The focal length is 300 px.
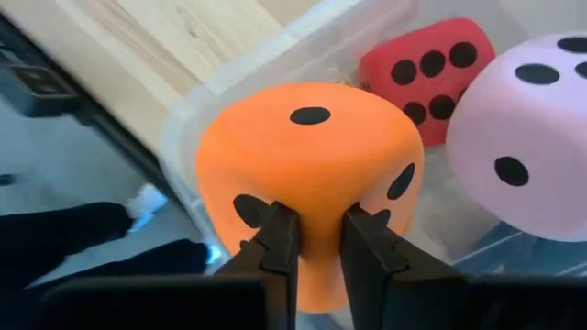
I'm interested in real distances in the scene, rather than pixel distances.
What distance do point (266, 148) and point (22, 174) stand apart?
167.9 centimetres

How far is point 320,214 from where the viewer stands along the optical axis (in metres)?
0.092

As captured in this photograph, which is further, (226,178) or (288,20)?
(288,20)

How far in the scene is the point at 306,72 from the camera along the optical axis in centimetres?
28.9

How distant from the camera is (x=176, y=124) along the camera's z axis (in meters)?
0.318

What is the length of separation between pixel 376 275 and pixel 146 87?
320 millimetres

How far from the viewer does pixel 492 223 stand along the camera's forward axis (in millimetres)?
294

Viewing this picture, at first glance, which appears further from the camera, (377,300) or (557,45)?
(557,45)

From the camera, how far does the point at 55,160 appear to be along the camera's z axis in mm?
1263

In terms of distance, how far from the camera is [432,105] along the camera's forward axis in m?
0.200

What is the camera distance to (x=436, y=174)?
0.958 ft

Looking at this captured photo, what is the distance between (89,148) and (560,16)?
145.0 centimetres

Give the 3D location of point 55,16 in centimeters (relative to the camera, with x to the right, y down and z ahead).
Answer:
(-25.0, -15.4, 31.2)

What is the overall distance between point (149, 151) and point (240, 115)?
24.2 centimetres

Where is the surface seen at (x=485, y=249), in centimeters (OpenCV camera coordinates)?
(19.3, 8.6, 29.6)

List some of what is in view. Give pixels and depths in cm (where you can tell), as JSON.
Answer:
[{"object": "red die", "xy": [426, 63], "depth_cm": 19.7}, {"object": "orange die", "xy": [307, 157], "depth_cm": 9.9}, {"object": "pink die", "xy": [531, 137]}]

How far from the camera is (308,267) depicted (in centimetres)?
10.3

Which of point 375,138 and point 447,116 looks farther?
point 447,116
